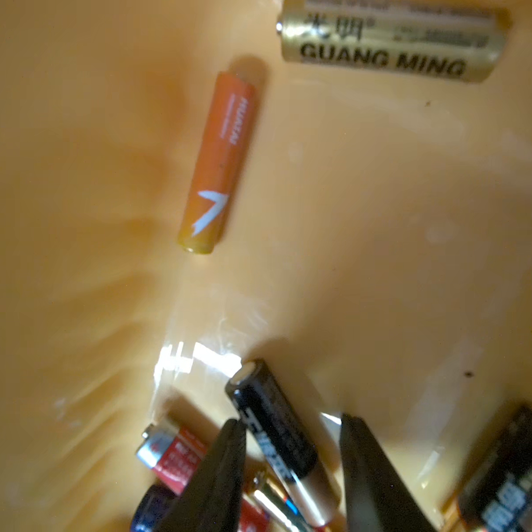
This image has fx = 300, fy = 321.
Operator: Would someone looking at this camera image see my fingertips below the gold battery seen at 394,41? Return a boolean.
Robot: true
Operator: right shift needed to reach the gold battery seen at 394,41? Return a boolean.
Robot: true
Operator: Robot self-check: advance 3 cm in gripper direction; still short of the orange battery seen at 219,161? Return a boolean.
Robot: false
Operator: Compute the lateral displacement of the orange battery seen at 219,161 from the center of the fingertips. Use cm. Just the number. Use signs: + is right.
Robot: -1.8
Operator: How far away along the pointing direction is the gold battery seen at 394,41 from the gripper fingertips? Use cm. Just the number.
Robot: 1.5
